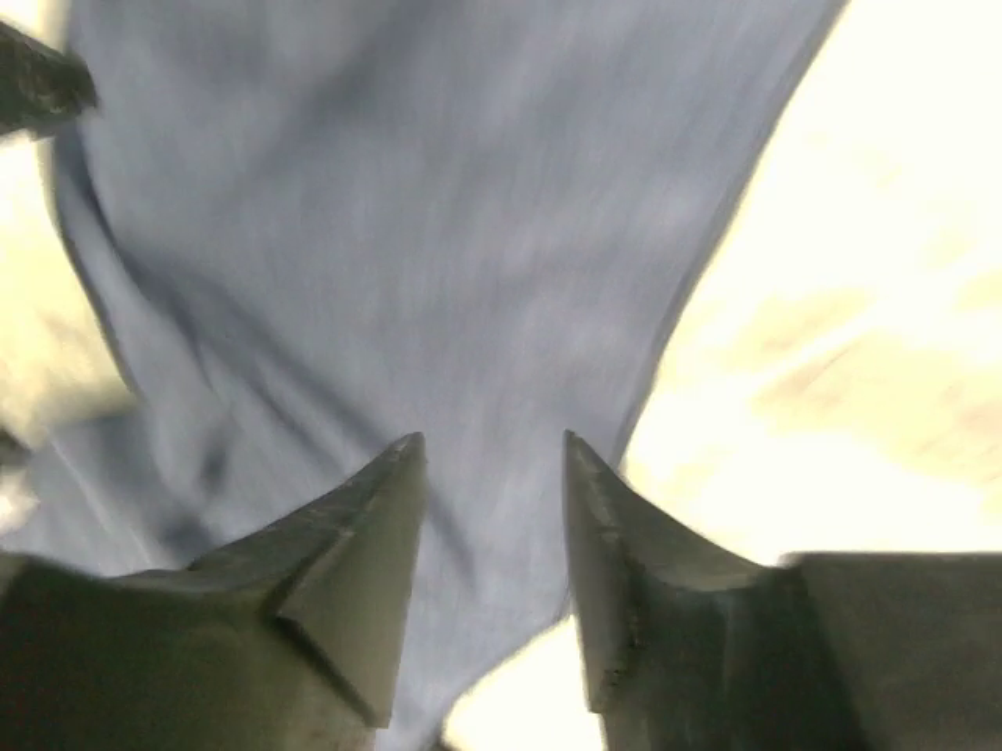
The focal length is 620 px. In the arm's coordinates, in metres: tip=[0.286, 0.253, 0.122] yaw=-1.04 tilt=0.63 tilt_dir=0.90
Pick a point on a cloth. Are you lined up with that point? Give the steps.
Cloth: pixel (360, 222)
Where the gripper would land if lowered vertically: (573, 341)
Error right in the image ≈ -0.093 m
Error up in the image ≈ 0.047 m
Image right, in the arm's axes = (cos(yaw), sin(yaw)) = (cos(-1.04), sin(-1.04)) = (0.506, -0.862)
Image up, in the arm's axes = (-sin(yaw), cos(yaw)) = (0.862, 0.506)
Move = error right * image right + error up * image up = -0.093 * (0.506, -0.862) + 0.047 * (0.862, 0.506) = (-0.007, 0.104) m
New position = tip + move = (0.286, 0.253) + (-0.007, 0.104) = (0.279, 0.357) m
Distance to move = sqrt((-0.007)^2 + 0.104^2) = 0.104 m
Lined up (within 0.02 m)? 0.104 >= 0.02, so no
